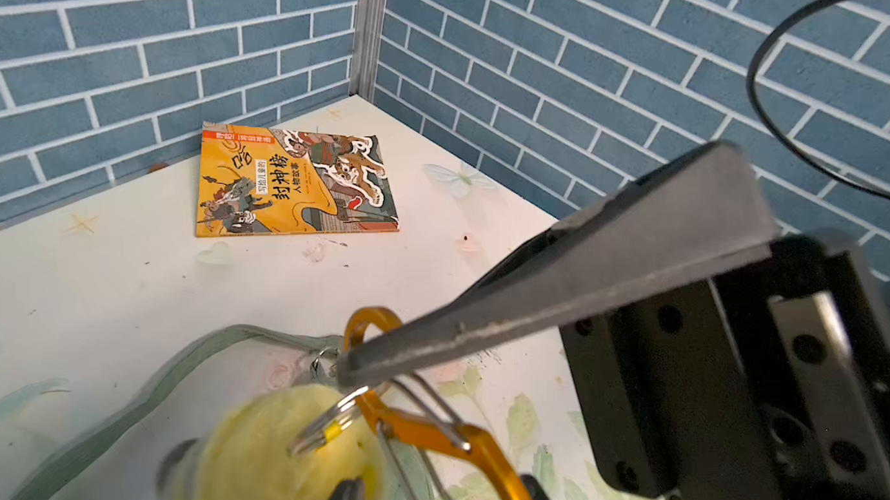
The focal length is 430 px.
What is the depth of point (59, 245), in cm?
41.7
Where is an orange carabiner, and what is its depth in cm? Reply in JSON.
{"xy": [507, 486], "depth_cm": 7.7}
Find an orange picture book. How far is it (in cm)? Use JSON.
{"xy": [294, 181], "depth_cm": 53.8}
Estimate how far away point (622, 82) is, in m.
0.55
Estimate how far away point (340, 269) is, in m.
0.48
